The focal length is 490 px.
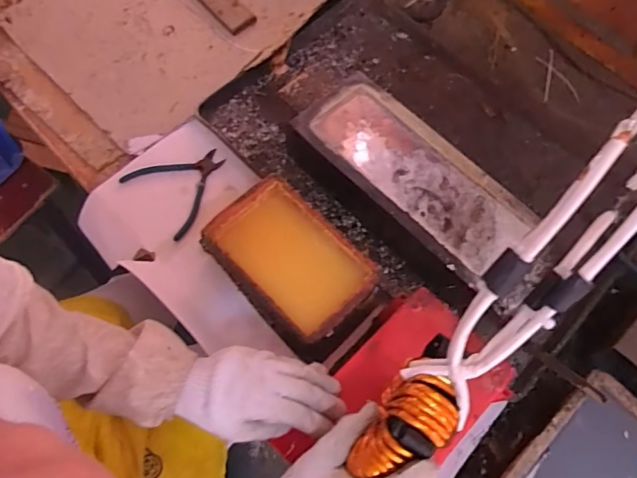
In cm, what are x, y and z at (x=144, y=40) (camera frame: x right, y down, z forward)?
(-29.6, -33.4, 82.1)

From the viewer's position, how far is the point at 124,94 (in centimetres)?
78.4

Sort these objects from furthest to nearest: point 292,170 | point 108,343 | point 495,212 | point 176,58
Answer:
point 176,58 > point 292,170 > point 495,212 > point 108,343

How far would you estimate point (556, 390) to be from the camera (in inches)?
25.15

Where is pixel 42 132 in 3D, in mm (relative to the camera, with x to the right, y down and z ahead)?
(-429, -166, 739)

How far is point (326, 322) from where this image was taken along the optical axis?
56.9 cm

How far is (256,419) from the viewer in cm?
43.6

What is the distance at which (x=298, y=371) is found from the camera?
46.7cm

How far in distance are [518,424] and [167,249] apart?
50.7 cm

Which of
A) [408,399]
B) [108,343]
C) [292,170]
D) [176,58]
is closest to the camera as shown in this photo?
[408,399]

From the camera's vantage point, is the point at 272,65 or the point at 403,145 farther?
the point at 272,65

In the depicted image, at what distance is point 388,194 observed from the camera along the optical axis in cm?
63.2

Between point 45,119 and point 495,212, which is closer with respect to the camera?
point 495,212

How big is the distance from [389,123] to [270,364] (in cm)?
38.2

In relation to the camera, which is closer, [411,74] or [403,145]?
[403,145]

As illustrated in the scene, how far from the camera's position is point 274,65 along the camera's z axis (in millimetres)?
753

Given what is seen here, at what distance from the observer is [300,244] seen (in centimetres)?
62.5

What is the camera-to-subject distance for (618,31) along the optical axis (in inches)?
34.30

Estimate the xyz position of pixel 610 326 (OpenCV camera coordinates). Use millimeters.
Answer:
(378, 115, 657)

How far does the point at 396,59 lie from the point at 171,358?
0.630m

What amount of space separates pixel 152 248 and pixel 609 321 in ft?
2.031

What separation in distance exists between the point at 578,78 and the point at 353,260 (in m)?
0.562

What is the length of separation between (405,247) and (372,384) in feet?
0.765
